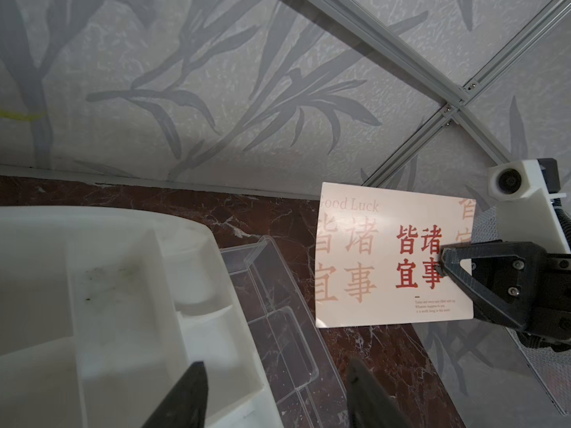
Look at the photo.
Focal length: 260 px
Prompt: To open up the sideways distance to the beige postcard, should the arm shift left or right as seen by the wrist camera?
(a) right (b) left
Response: (b)

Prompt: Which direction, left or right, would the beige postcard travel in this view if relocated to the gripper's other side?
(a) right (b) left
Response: (b)

